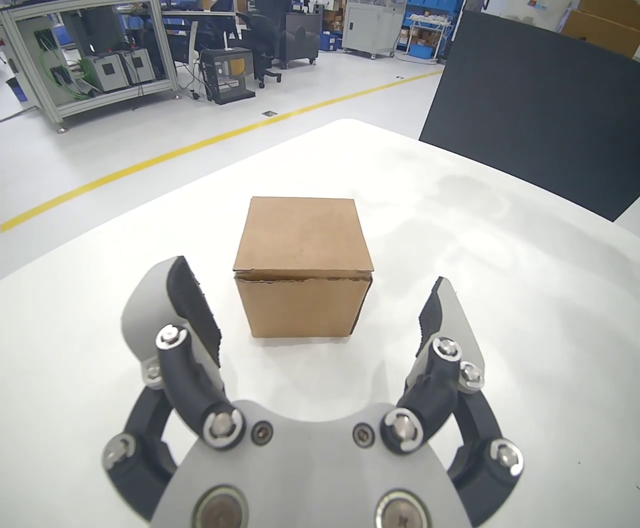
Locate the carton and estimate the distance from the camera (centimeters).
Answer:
(303, 265), 14.1 centimeters

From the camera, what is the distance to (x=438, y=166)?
40.7 centimetres

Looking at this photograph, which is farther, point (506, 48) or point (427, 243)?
point (506, 48)

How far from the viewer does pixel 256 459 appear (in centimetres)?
5.4

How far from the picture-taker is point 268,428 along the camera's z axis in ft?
0.195

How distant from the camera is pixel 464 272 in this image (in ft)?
0.841

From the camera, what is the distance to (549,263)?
27.1 centimetres

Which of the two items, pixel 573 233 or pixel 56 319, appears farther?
pixel 573 233

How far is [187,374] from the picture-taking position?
0.067 meters

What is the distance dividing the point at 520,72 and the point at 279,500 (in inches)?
43.18

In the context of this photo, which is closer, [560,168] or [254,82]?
[560,168]

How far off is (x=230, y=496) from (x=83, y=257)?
1.014ft

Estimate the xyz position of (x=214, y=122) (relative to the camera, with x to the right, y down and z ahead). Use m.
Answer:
(-0.889, -1.311, 2.111)

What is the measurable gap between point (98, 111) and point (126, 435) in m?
3.431

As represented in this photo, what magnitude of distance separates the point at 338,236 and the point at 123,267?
0.228m

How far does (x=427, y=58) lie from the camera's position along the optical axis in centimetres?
529.8

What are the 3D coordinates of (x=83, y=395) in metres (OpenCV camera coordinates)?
(-0.168, 0.094, 0.163)

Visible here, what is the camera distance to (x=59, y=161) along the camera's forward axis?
5.272 feet
